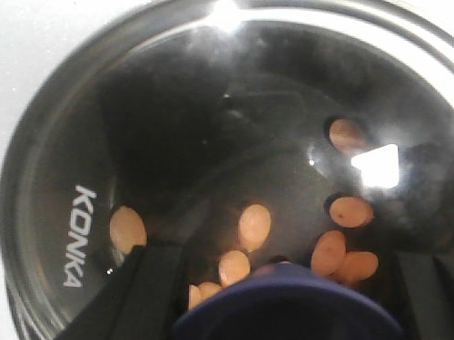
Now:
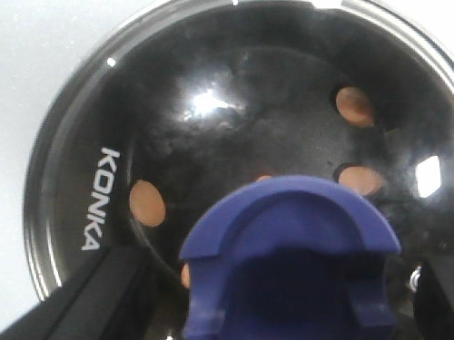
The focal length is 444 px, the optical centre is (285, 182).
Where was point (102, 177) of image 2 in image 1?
[78, 217]
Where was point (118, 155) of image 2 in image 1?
[94, 195]
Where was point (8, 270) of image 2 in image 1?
out of view
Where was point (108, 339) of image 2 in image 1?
on the gripper
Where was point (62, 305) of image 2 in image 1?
on the gripper
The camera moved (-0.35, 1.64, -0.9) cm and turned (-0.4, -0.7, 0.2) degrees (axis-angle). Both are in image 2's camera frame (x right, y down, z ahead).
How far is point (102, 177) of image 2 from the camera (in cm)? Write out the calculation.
Same point in image 1: (78, 217)
Lens distortion: small
Corrected for the turn = (78, 217) rotated by (0.4, 0.7, -0.2) degrees = (85, 214)
Parallax in y = 214 − 177 = 37 px
Pixels from centre = 214 − 182 = 32 px
Depth = (focal length × move down − pixels from centre × move ahead) ÷ parallax = (444 × 1.64 − 32 × (-0.9)) ÷ 37 = (728.16 − (-28.8)) ÷ 37 = 756.96 ÷ 37 = 20.5 cm
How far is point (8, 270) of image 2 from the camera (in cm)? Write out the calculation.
Same point in image 1: out of view, so can't triangulate
Depth ≈ 25.3 cm
